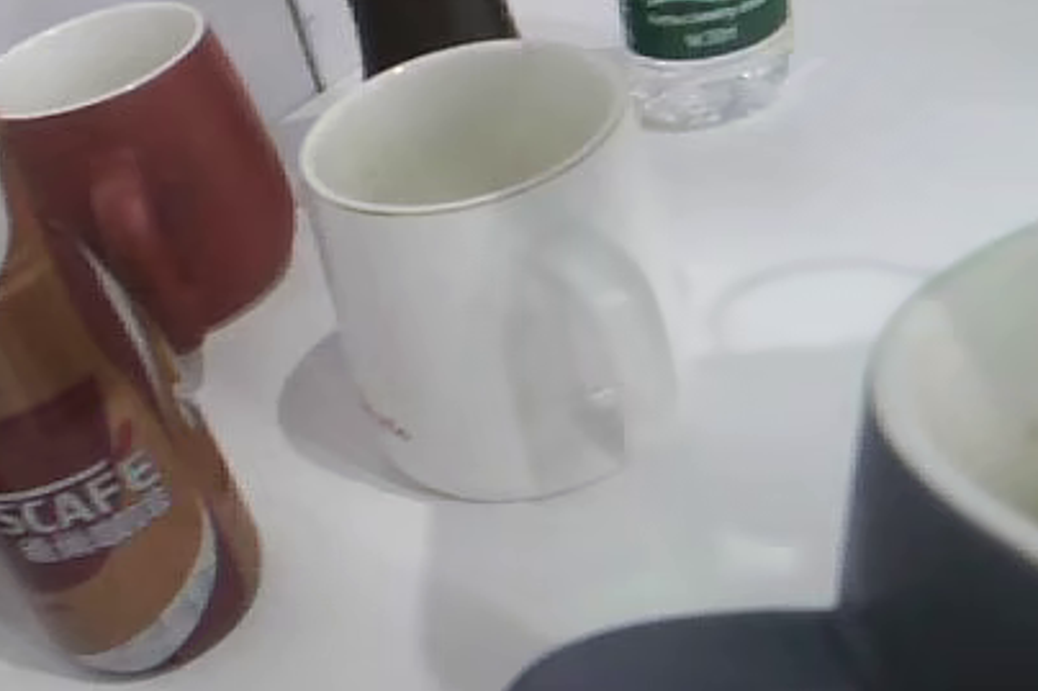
Sanity check: how long is the white mug really? Answer: 4.7 inches
Jaw opening for the white mug? Answer: 2.9 inches
i need the depth for the white mug Answer: 10.9 inches
